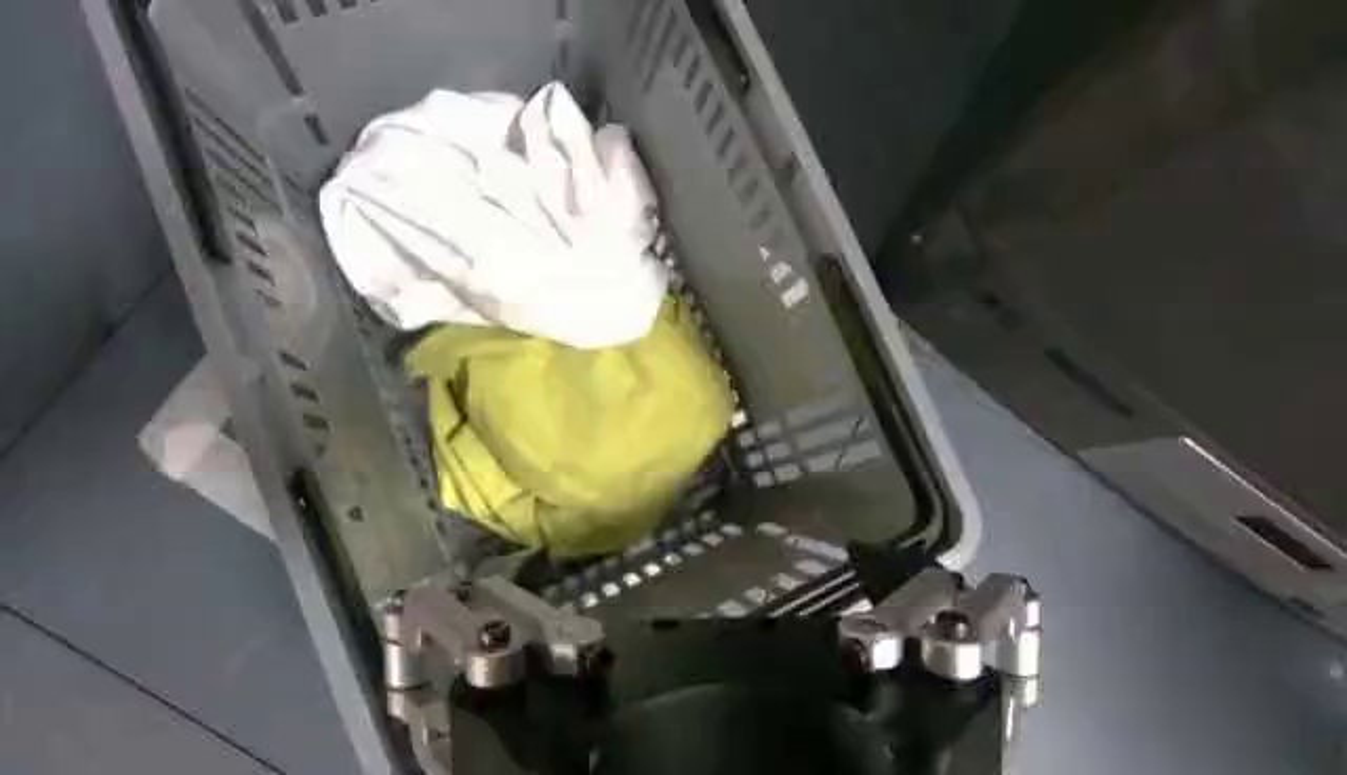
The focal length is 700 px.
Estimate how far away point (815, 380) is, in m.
0.400
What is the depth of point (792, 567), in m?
0.388
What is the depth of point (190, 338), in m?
0.498
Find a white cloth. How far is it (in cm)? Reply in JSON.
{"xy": [489, 203], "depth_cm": 44.7}
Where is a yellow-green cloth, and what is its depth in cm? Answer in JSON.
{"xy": [577, 434], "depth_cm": 44.1}
